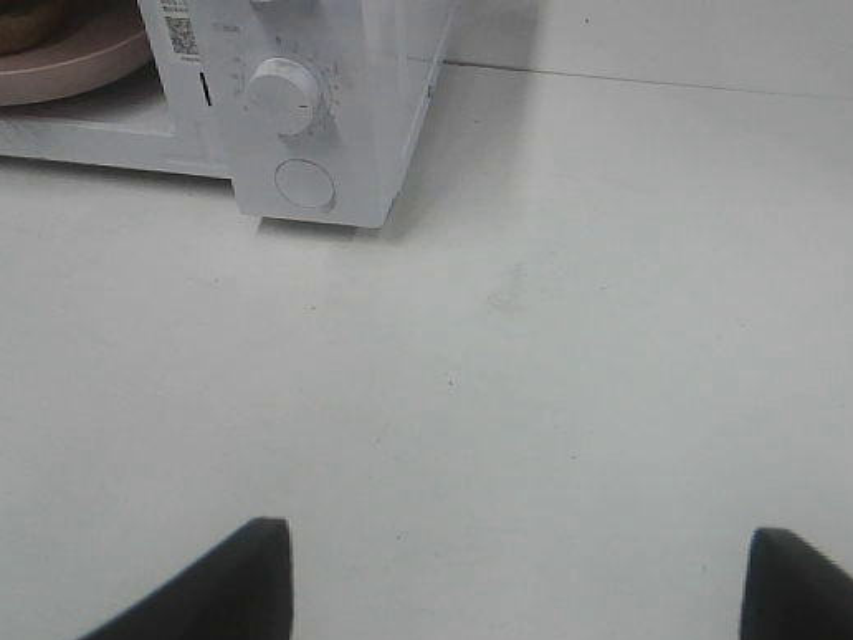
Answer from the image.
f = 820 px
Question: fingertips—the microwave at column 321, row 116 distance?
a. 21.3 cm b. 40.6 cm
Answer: b

